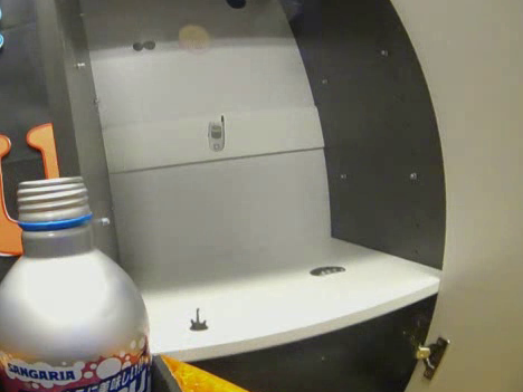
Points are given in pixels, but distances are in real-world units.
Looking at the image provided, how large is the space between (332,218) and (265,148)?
0.169 metres

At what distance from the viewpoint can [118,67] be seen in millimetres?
454

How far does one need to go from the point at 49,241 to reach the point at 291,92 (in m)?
0.525

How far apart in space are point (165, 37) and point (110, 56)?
0.094 metres

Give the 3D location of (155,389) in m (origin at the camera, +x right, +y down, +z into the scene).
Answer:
(-0.033, 0.085, 0.116)

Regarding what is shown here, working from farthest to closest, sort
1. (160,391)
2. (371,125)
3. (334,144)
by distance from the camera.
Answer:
(334,144), (371,125), (160,391)

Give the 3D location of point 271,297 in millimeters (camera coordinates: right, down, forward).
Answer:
(15, 110, 342)

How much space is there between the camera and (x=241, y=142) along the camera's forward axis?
523mm

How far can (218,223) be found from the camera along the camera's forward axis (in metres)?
0.509

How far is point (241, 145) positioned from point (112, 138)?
0.188 metres

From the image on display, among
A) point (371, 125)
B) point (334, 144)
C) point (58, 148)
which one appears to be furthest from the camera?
point (334, 144)

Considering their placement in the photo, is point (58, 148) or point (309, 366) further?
point (309, 366)

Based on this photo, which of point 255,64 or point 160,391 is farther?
point 255,64

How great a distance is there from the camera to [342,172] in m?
0.543

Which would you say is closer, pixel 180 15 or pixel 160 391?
pixel 160 391

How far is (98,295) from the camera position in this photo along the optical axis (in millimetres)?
96

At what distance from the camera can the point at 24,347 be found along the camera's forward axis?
7.8 centimetres

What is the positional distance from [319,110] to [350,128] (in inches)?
3.41

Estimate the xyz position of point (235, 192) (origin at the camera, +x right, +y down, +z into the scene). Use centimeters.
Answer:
(-3.8, -0.5, 51.9)

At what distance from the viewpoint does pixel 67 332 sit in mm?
84

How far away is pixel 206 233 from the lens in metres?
0.502

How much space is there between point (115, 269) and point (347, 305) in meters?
0.246

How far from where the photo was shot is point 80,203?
0.337 feet
